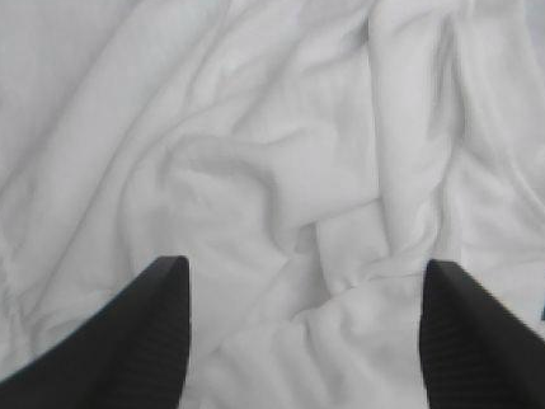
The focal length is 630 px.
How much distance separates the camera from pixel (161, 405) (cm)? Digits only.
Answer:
10.7
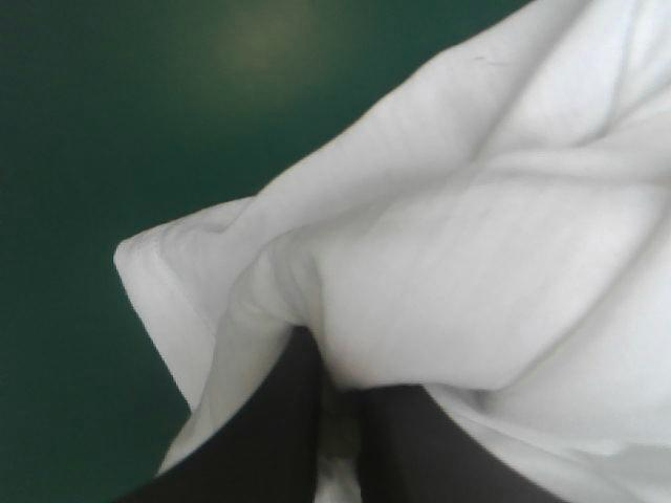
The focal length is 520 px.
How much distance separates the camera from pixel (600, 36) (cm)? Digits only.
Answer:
12.8
